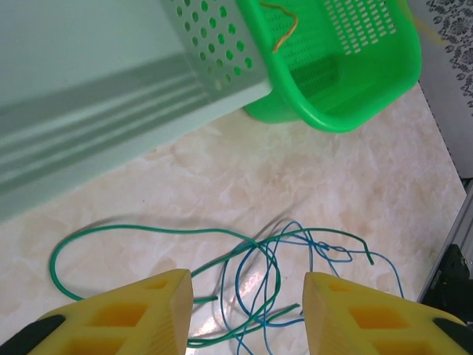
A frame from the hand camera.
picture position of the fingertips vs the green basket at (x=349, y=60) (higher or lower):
lower
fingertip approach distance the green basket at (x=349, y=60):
38.3 cm
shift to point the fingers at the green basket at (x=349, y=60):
right 14.0 cm, then up 2.6 cm
